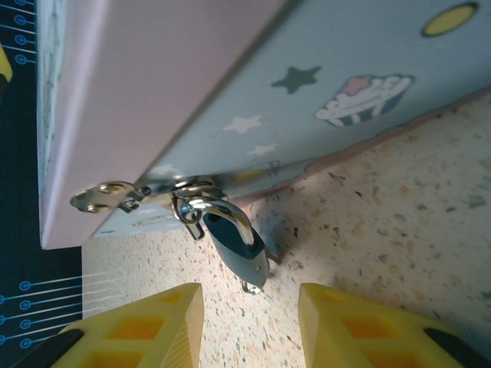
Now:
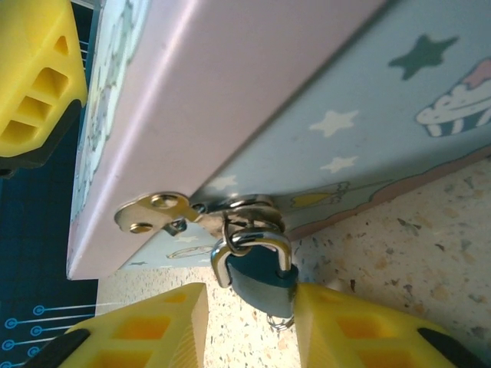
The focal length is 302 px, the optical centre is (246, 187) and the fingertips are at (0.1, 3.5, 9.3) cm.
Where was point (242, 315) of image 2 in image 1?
[211, 268]
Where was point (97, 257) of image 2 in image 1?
[65, 231]
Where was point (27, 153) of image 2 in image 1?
out of view
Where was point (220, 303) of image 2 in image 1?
[192, 260]
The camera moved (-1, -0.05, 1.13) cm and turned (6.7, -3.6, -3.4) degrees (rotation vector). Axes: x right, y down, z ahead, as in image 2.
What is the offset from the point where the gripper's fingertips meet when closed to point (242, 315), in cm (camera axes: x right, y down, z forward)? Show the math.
Same point in image 1: (211, 268)
Lens distortion: small
Corrected for the turn = (211, 268) rotated by (-6.7, 3.6, 3.4) degrees = (223, 305)
Parallax in x = 223 - 242 = -19 px
Pixels from centre = 223 - 246 = -23 px
Depth = (focal length × move right - pixels from centre × move ahead) / parallax = (302 × (-1) - (-23) × 1.13) / (-19) = (-302 - (-25.99)) / (-19) = -276.01 / (-19) = 14.5 cm
Right of the camera = (x - centre x) × depth / focal length = (242 - 246) × 14.5 / 302 = -0.2 cm
Down from the camera = (y - centre y) × depth / focal length = (315 - 187) × 14.5 / 302 = 6.1 cm
Offset = (right, down, depth) - fingertips = (-0.2, 6.1, 14.5) - (0.1, 3.5, 9.3) = (-0.3, 2.6, 5.2) cm
Would closing now pinch that exact spot? no
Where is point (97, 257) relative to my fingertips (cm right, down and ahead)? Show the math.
Same point in image 1: (65, 231)
Lens distortion: small
Corrected for the turn = (65, 231) rotated by (-6.7, 3.6, 3.4) degrees = (83, 255)
Parallax in x = 83 - 97 = -14 px
Pixels from centre = 83 - 246 = -163 px
Depth = (focal length × move right - pixels from centre × move ahead) / parallax = (302 × (-1) - (-163) × 1.13) / (-14) = (-302 - (-184.19)) / (-14) = -117.81 / (-14) = 8.4 cm
Right of the camera = (x - centre x) × depth / focal length = (97 - 246) × 8.4 / 302 = -4.1 cm
Down from the camera = (y - centre y) × depth / focal length = (257 - 187) × 8.4 / 302 = 1.9 cm
Offset = (right, down, depth) - fingertips = (-4.1, 1.9, 8.4) - (0.1, 3.5, 9.3) = (-4.2, -1.6, -0.9) cm
Would closing now pinch that exact spot? maybe
